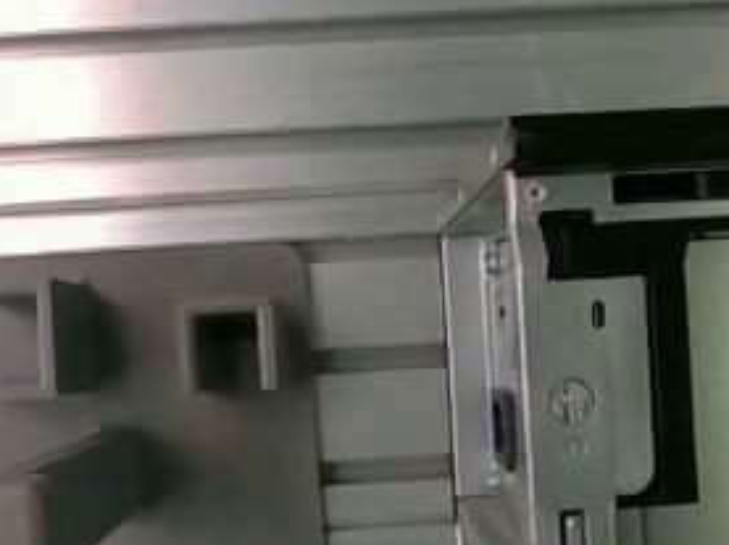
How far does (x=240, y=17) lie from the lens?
0.379 m

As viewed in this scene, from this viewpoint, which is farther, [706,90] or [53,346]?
[706,90]

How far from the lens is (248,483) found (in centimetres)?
36.5

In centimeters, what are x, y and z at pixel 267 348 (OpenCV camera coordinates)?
(-3.1, 2.4, 32.9)

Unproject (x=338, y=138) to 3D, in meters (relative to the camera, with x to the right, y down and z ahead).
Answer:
(-0.009, -0.048, 0.378)

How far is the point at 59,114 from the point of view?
1.236 ft

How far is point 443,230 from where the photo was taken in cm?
35.1

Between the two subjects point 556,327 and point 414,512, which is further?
point 414,512

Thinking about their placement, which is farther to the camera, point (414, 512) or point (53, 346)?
point (414, 512)

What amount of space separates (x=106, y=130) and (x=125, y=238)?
0.130ft

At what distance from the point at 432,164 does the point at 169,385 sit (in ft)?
0.401

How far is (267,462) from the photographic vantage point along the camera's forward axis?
1.199 ft

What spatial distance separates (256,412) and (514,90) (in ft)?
0.485

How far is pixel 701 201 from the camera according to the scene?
210mm

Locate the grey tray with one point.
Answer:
(9,417)

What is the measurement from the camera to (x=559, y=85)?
38.0 centimetres

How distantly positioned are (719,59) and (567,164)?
20.5cm

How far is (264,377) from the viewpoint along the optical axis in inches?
12.92
